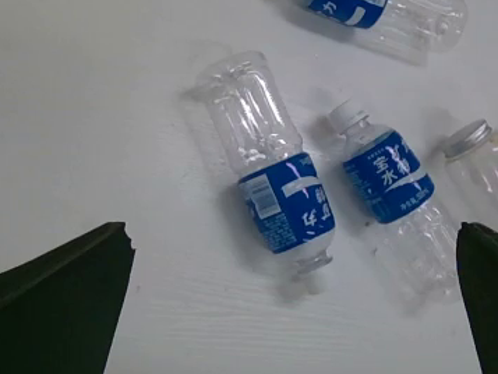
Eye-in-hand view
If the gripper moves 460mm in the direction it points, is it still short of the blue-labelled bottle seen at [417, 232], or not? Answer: nope
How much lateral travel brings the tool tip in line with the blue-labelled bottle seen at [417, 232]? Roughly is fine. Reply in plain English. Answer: Lining my fingers up with the blue-labelled bottle seen at [417, 232] takes a sideways move of 113mm to the right.
